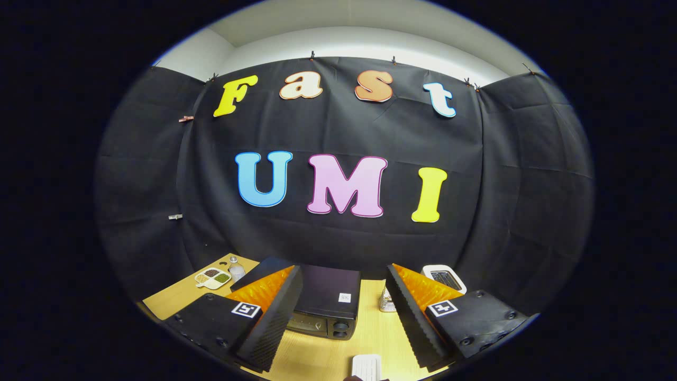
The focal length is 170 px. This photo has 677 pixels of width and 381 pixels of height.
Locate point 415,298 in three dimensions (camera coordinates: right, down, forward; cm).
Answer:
(4.5, 7.2, 8.3)

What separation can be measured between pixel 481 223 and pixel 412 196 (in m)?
0.478

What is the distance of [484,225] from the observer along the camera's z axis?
73.2 centimetres

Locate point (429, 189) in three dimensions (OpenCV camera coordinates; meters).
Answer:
(0.436, -0.046, 0.805)

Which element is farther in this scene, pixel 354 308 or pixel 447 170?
pixel 447 170

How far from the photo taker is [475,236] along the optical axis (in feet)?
2.503

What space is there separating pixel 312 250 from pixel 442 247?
2.409 feet

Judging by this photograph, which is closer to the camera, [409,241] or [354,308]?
[354,308]

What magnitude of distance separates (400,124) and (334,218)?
0.633 metres

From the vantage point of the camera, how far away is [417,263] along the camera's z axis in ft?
2.816

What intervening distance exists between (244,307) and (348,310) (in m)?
0.349

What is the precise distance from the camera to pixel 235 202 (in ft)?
2.770

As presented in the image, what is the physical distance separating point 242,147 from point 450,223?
49.07 inches

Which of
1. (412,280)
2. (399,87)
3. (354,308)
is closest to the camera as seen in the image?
(412,280)

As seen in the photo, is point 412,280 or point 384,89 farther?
point 384,89

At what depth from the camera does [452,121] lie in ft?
2.467

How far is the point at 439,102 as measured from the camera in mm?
735

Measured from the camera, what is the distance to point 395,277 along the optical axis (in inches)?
4.53

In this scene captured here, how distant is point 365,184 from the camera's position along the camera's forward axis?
0.811 metres

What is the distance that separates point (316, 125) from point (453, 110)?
2.591 ft

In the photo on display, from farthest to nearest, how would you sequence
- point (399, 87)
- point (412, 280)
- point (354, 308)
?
point (399, 87)
point (354, 308)
point (412, 280)

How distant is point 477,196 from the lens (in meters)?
0.803

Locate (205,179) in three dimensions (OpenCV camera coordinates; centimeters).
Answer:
(-84.2, -12.9, 80.1)
